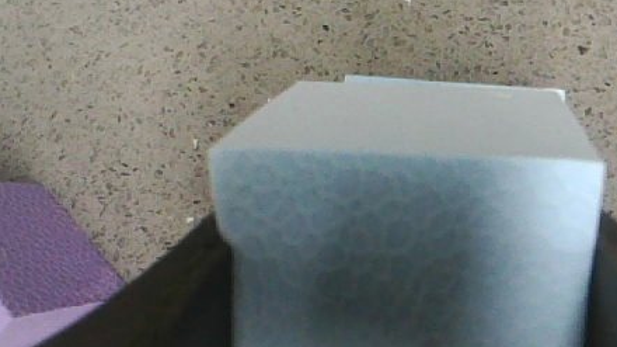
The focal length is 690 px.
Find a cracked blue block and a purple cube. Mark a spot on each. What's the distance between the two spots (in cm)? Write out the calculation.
Cracked blue block: at (410, 224), depth ≈ 9.8 cm
Purple cube: at (30, 273), depth ≈ 21.9 cm
Gap across the image ≈ 12.5 cm
Depth gap = 21.9 - 9.8 = 12.1 cm
Straight-line distance = √(gap across the image² + depth gap²) = √(12.5² + 12.1²) = 17.4 cm
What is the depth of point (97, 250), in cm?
26.0
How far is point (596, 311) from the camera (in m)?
0.098
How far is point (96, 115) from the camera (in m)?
0.271
